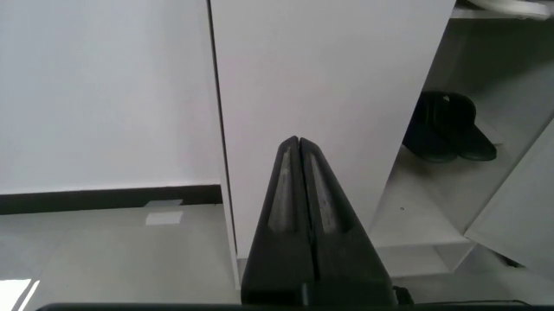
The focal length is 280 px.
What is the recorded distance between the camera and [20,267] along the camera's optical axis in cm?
73.4

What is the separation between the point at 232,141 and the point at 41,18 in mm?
508

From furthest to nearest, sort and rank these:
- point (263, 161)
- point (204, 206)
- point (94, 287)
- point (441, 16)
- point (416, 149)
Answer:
1. point (204, 206)
2. point (94, 287)
3. point (416, 149)
4. point (263, 161)
5. point (441, 16)

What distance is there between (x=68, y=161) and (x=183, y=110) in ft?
1.220

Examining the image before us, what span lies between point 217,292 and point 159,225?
0.956 ft

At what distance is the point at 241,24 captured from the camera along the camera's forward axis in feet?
0.884

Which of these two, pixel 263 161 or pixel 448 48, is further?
pixel 448 48

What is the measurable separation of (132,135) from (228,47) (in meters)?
0.568

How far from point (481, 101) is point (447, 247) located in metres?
0.394

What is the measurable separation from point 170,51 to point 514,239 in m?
0.845

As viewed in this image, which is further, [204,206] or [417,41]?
[204,206]

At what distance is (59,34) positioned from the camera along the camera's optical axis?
560 mm

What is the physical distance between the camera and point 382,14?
11.41 inches

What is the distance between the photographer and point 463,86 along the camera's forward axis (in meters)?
0.686

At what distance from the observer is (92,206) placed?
2.885 ft

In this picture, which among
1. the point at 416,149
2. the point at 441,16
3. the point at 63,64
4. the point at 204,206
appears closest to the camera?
the point at 441,16

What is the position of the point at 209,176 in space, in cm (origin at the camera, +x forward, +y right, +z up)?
(86.9, -21.0, -5.7)

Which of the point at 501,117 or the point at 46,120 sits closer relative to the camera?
the point at 501,117

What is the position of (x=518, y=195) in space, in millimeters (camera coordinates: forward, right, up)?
(541, 476, -74)

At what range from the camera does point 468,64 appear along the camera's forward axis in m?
0.668

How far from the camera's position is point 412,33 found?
1.016ft

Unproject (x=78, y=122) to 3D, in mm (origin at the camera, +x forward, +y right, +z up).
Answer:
(694, -499, 91)

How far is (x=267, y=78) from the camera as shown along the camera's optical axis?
12.29 inches
